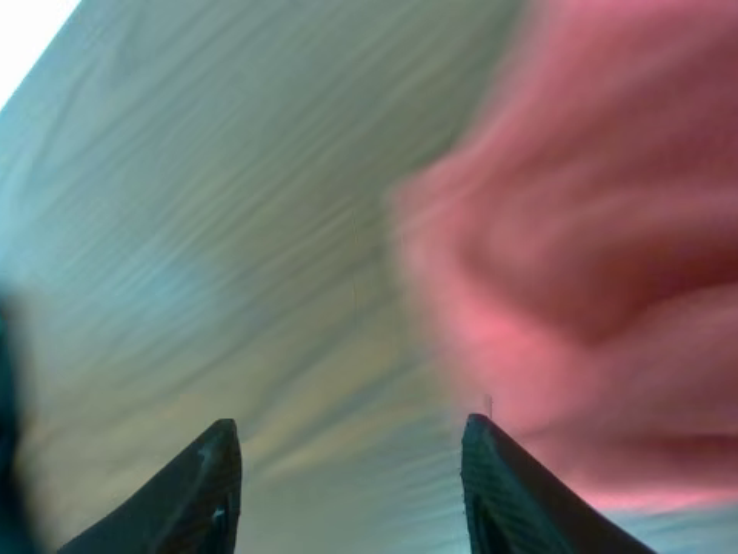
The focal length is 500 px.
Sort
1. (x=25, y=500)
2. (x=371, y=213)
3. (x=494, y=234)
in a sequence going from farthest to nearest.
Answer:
(x=25, y=500)
(x=371, y=213)
(x=494, y=234)

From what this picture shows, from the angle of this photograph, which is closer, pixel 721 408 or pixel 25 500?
pixel 721 408

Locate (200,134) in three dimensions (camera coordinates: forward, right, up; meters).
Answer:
(0.244, -0.084, 0.071)

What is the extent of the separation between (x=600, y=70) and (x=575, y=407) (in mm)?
92

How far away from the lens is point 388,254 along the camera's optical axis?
177 millimetres

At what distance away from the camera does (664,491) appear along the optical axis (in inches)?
4.89

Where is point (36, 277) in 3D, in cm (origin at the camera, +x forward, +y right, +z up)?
(33.8, -23.4, -0.1)

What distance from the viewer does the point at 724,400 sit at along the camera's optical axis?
12.0cm

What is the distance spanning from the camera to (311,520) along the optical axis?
187mm

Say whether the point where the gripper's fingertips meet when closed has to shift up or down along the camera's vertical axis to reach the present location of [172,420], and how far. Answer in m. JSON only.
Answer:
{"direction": "down", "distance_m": 0.036}

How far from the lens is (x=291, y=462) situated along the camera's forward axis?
0.195 m

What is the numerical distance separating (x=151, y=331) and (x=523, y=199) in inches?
7.82

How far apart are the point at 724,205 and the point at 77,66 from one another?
0.372m

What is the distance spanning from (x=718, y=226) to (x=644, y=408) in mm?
48

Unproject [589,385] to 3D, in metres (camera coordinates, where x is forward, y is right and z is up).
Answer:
(0.136, 0.059, -0.029)

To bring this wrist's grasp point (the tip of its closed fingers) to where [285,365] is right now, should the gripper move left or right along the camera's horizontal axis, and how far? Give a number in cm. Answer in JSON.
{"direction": "left", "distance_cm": 3.0}

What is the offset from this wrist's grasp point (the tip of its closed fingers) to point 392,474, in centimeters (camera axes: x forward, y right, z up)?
(7.5, 1.2, -3.3)

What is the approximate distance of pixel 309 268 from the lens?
197 millimetres

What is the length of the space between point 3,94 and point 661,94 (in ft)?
1.584

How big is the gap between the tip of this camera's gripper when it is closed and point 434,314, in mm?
78

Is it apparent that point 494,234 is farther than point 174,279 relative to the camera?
No

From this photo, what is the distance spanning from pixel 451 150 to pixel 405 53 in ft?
0.142

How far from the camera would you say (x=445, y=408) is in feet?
0.529

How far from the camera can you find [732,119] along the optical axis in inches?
4.79

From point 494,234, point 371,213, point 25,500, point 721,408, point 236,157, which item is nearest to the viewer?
point 721,408

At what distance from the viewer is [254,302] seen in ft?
0.701
